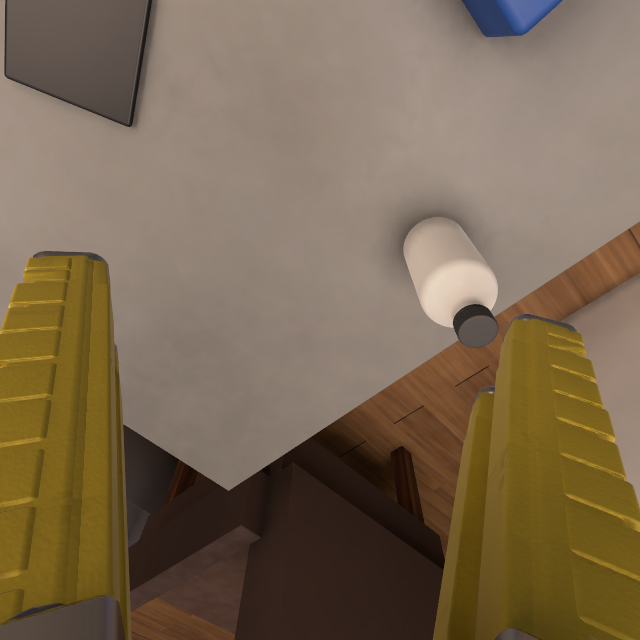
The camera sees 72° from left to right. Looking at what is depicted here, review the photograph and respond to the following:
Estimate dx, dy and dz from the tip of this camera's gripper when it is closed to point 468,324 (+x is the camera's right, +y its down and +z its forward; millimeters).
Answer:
(120, -3, 199)

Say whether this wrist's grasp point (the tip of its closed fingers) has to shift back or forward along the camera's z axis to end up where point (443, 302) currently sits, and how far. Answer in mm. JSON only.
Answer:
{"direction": "forward", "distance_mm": 234}

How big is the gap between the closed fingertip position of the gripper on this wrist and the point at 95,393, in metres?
0.075

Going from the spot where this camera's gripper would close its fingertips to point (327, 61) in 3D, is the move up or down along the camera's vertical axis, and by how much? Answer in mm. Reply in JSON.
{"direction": "up", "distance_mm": 247}

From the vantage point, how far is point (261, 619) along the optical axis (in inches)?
31.25

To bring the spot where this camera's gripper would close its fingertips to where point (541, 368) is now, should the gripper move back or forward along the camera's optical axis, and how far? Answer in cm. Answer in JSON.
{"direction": "back", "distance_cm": 3.4}

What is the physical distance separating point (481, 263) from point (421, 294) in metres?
0.058

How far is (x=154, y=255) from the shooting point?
1.694 ft

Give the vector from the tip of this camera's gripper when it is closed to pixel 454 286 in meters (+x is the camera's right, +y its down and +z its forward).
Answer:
(0.119, -0.035, 0.229)

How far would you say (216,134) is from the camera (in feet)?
1.458

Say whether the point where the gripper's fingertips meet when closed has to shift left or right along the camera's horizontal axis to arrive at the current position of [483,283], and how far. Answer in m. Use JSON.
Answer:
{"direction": "right", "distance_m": 0.144}

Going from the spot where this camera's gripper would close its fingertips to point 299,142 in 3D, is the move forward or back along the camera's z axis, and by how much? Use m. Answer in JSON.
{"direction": "forward", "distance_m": 0.300}

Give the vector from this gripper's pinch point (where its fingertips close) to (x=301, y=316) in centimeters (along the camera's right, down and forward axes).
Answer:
(-2.0, -1.1, 41.0)

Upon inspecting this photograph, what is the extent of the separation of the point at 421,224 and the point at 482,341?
0.173 m

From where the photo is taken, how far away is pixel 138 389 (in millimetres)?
627

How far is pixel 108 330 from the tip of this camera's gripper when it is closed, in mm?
65

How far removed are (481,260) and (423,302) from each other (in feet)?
0.205

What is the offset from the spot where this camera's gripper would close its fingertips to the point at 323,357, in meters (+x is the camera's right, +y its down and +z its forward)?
(0.008, 0.043, 0.443)

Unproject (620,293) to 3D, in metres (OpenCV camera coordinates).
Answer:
(0.914, -0.081, 1.338)

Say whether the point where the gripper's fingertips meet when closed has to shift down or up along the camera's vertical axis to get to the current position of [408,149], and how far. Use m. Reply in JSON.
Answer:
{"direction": "up", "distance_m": 0.180}
